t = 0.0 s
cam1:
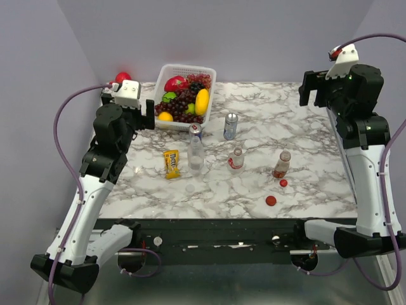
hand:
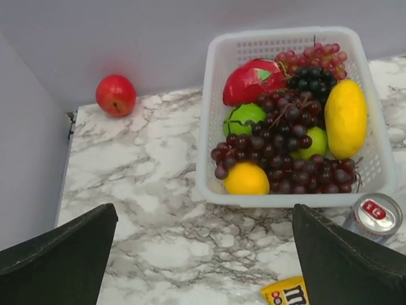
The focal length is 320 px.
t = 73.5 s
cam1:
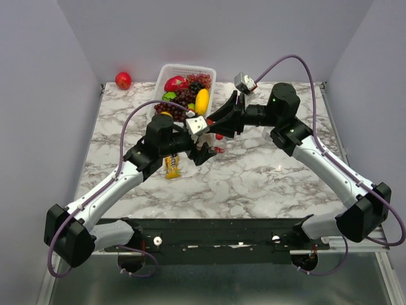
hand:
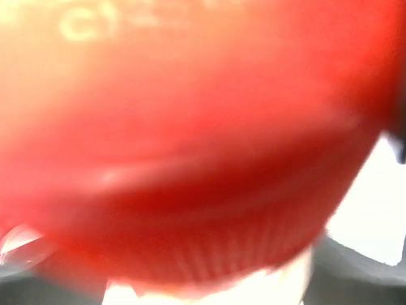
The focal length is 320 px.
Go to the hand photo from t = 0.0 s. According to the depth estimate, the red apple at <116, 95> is 63 cm from the camera.
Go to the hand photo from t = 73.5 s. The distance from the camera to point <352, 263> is 8 cm.
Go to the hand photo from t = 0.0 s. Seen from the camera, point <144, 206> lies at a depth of 55 cm.
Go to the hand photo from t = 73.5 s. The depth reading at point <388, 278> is 7 cm.
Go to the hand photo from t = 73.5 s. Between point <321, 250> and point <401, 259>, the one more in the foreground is point <321, 250>.
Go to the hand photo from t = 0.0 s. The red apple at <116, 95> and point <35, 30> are 17 cm apart.
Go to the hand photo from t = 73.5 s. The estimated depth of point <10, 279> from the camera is 8 cm.
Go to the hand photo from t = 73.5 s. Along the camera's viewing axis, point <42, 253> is 9 cm out.
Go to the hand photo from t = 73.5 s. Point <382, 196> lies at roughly 39 cm from the camera.
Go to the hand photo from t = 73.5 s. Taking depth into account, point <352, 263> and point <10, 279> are 9 cm apart.
